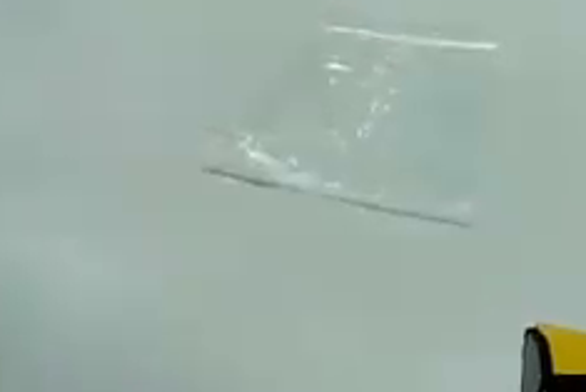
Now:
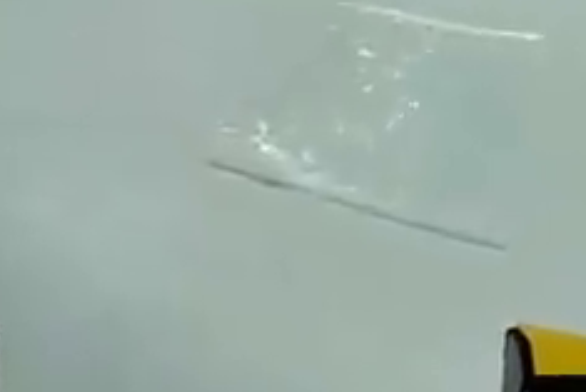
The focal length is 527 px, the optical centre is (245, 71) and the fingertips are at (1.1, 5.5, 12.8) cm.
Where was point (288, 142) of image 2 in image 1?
[273, 148]
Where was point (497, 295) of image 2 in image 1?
[477, 276]
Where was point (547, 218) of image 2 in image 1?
[517, 206]
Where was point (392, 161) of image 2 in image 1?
[368, 160]
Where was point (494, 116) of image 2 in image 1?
[462, 117]
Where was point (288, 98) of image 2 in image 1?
[267, 110]
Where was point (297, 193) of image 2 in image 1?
[284, 191]
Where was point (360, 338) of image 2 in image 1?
[354, 316]
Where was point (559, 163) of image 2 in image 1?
[526, 157]
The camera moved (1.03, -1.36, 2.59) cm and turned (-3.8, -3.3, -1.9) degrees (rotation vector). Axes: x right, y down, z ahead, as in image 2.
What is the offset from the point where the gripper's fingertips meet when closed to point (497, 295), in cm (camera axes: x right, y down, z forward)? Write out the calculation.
Same point in image 1: (477, 276)
Lens distortion: too large to triangulate
Depth by eye ≈ 20.4 cm
Right of the camera ≈ 11.5 cm
Down from the camera ≈ 10.2 cm
Offset = (right, down, depth) − fingertips = (11.5, 10.2, 20.4) − (1.1, 5.5, 12.8) = (10.4, 4.7, 7.6) cm
Between the fingers? no
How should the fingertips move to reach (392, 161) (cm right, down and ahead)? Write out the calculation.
Same point in image 1: (368, 160)
Lens distortion: small
With the camera's turn undone = (368, 160) rotated by (3.8, 3.3, 1.9) degrees = (397, 130)
Parallax in y = 130 − 161 = -31 px
Pixels from centre = 130 − 71 = 59 px
Depth = (focal length × move down − pixels from centre × move ahead) ÷ parallax = (527 × (-1.36) − 59 × 2.59) ÷ (-31) = (-716.72 − 152.81) ÷ (-31) = -869.53 ÷ (-31) = 28.0 cm
Right of the camera ≈ 8.2 cm
Down from the camera ≈ 5.0 cm
Offset = (right, down, depth) − fingertips = (8.2, 5.0, 28.0) − (1.1, 5.5, 12.8) = (7.1, -0.5, 15.2) cm
Between the fingers? no
